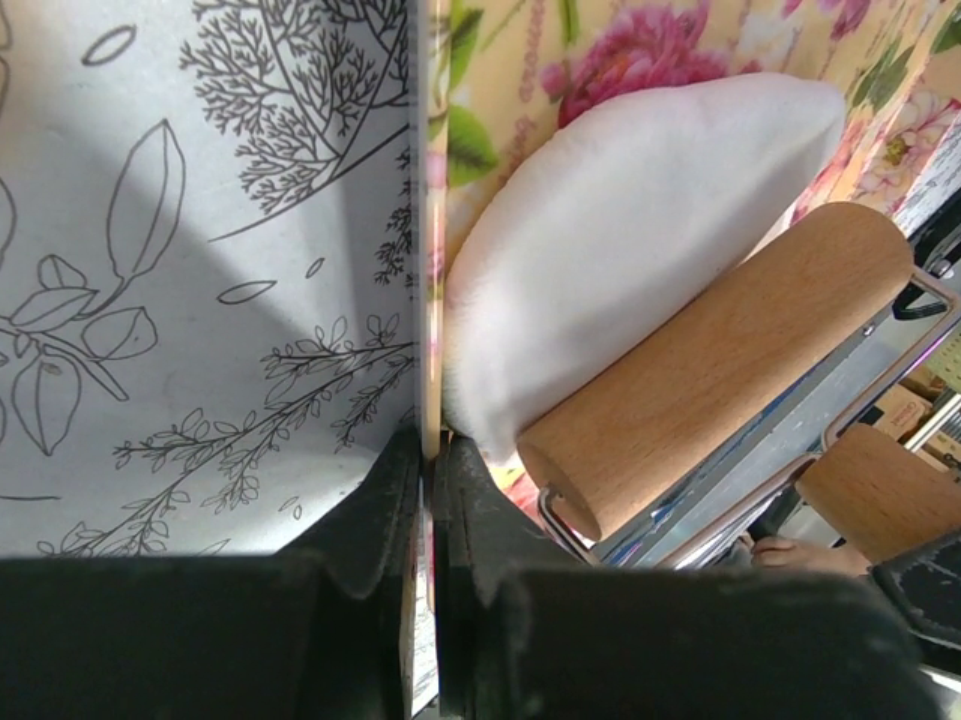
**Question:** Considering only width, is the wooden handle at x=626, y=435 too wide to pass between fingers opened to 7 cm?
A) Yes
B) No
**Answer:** B

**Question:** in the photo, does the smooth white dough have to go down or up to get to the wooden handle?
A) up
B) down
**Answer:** B

